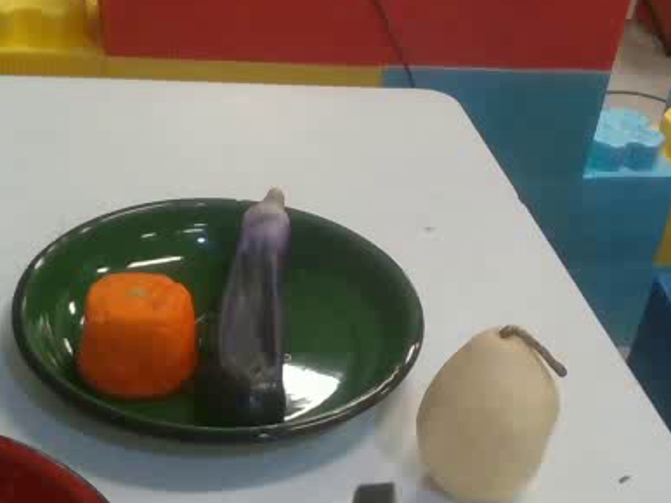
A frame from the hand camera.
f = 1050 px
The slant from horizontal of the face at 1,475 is 52 degrees.
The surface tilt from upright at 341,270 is 47 degrees.
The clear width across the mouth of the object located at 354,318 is 21.5 cm.
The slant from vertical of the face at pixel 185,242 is 48 degrees.
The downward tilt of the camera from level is 33 degrees.
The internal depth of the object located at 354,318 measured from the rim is 3.0 cm.
